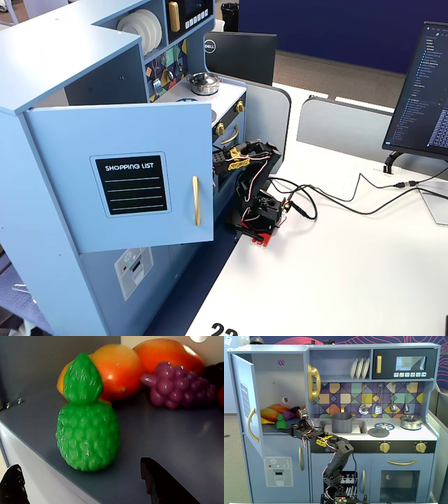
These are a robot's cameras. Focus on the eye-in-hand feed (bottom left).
depth from camera for the spot at pixel (193,448) It's 202 millimeters away.
Say which is more distant from the camera: the bright green pineapple seen at (87,438) or the spot at pixel (212,436). It would be the spot at pixel (212,436).
how far away is the spot at pixel (167,436) from the camera in this shot It's roughly 216 millimeters from the lens.
Please report the distance between the lens and the spot at pixel (155,413). Around 250 millimeters.
What's the depth to the spot at pixel (188,409)? About 259 millimeters.
